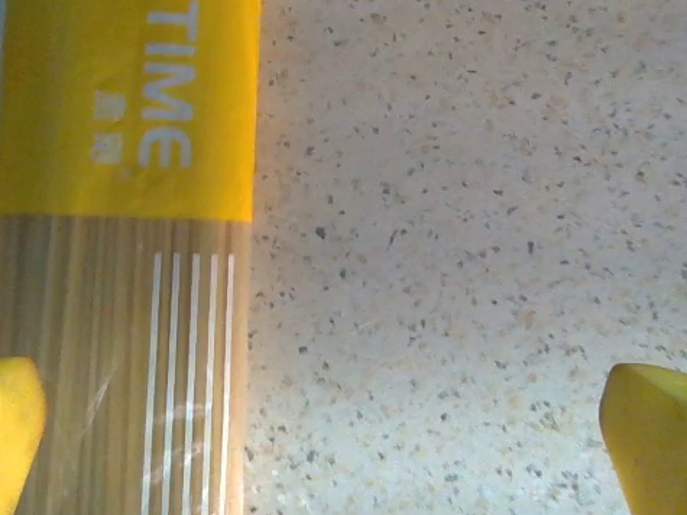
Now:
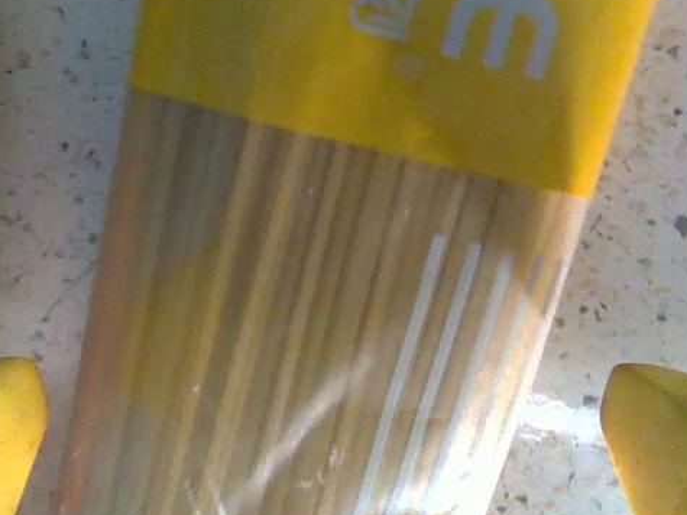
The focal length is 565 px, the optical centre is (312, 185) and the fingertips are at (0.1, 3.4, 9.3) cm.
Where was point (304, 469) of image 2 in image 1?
[112, 405]
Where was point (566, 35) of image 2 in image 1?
[196, 145]
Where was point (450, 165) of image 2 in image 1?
[157, 216]
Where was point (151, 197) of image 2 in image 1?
[7, 270]
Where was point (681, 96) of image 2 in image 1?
[298, 165]
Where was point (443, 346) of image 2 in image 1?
[173, 312]
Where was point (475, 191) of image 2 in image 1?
[173, 226]
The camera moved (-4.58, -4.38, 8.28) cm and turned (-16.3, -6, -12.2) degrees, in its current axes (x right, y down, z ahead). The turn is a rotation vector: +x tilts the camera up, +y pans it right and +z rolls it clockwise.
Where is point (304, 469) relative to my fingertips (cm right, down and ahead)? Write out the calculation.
Same point in image 1: (112, 405)
Lens distortion: small
Without the rotation = (112, 405) rotated by (16.3, 6, 12.2) degrees = (164, 195)
Parallax in y = 195 - 469 = -274 px
Pixels from centre = 195 - 185 = 10 px
Depth = (focal length × move down - pixels from centre × move ahead) / parallax = (565 × (-4.38) - 10 × 8.28) / (-274) = (-2474.7 - 82.8) / (-274) = -2557.5 / (-274) = 9.3 cm
Right of the camera = (x - centre x) × depth / focal length = (304 - 312) × 9.3 / 565 = -0.1 cm
Down from the camera = (y - centre y) × depth / focal length = (469 - 185) × 9.3 / 565 = 4.7 cm
Offset = (right, down, depth) - fingertips = (-0.1, 4.7, 9.3) - (0.1, 3.4, 9.3) = (-0.2, 1.3, 0.0) cm
Is that point where the fingertips would close? maybe
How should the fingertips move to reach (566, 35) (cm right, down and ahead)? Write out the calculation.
Same point in image 1: (196, 145)
Lens distortion: small
Without the rotation = (196, 145) rotated by (16.3, 6, 12.2) degrees = (280, -41)
Parallax in x = 280 - 566 = -286 px
Pixels from centre = 280 - 312 = -32 px
Depth = (focal length × move right - pixels from centre × move ahead) / parallax = (565 × (-4.58) - (-32) × 8.28) / (-286) = (-2587.7 - (-264.96)) / (-286) = -2322.74 / (-286) = 8.1 cm
Right of the camera = (x - centre x) × depth / focal length = (566 - 312) × 8.1 / 565 = 3.6 cm
Down from the camera = (y - centre y) × depth / focal length = (35 - 185) × 8.1 / 565 = -2.2 cm
Offset = (right, down, depth) - fingertips = (3.6, -2.2, 8.1) - (0.1, 3.4, 9.3) = (3.5, -5.6, -1.2) cm
Is that point where the fingertips would close? no
